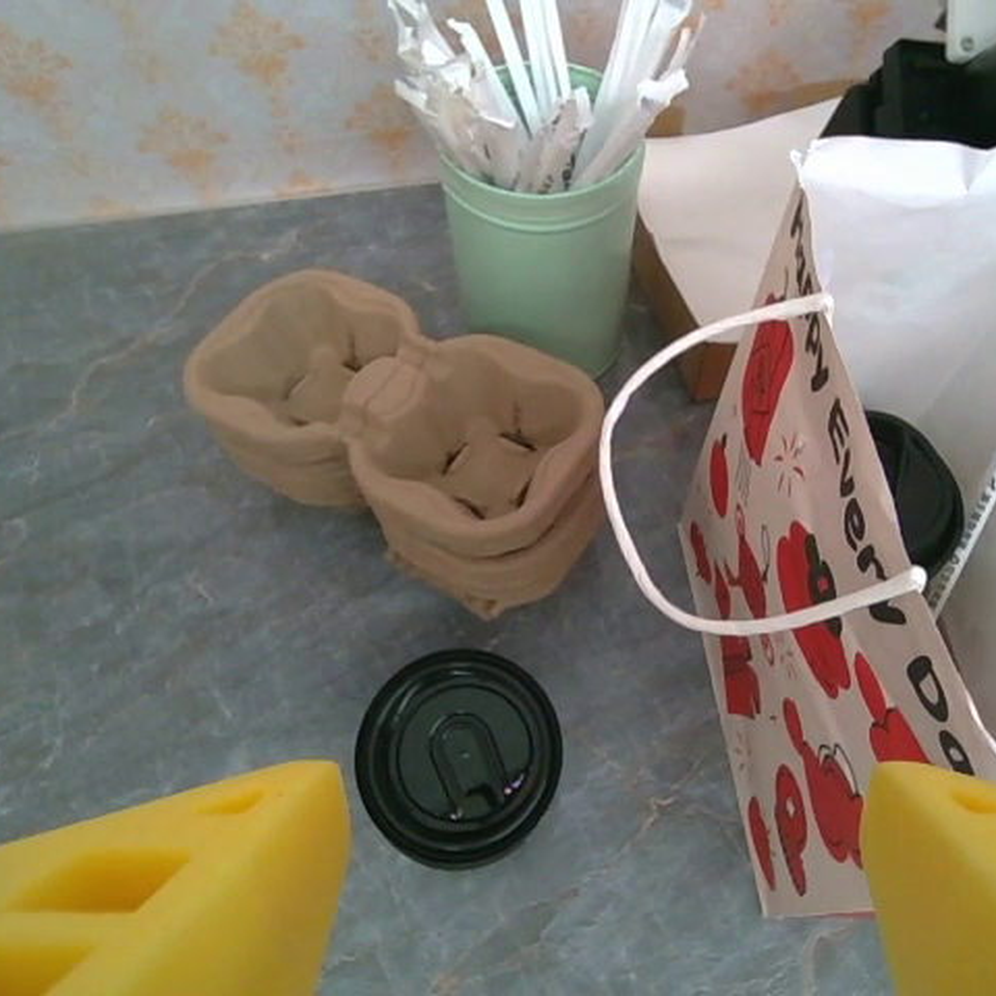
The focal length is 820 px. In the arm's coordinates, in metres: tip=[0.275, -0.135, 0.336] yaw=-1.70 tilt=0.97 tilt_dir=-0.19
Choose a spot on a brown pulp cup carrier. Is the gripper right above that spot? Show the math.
Brown pulp cup carrier: pixel (463, 436)
Going straight down, the gripper lands at: (550, 920)
Offset right in the image ≈ -0.051 m
Offset up in the image ≈ 0.219 m
Image right, in the arm's axes = (cos(yaw), sin(yaw)) = (cos(-1.70), sin(-1.70)) = (-0.129, -0.992)
Image up, in the arm's axes = (-sin(yaw), cos(yaw)) = (0.992, -0.129)
Move = offset right * image right + offset up * image up = -0.051 * (-0.129, -0.992) + 0.219 * (0.992, -0.129) = (0.224, 0.022) m
New position = tip + move = (0.275, -0.135) + (0.224, 0.022) = (0.499, -0.113) m
Distance to move = sqrt(0.224^2 + 0.022^2) = 0.225 m
Lined up (within 0.02 m)? 0.225 >= 0.02, so no
